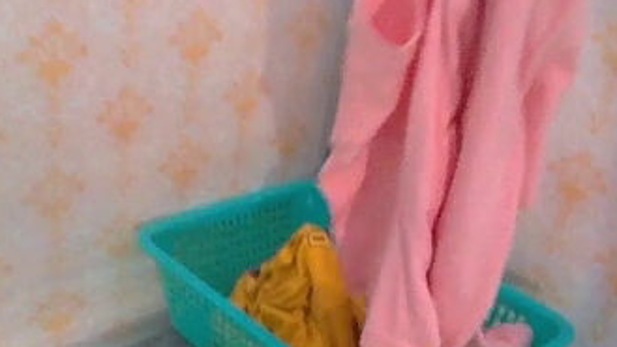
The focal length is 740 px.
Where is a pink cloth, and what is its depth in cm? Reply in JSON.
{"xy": [469, 21], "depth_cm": 40.9}
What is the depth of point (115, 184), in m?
0.68
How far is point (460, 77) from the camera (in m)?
0.43
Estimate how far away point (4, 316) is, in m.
0.66
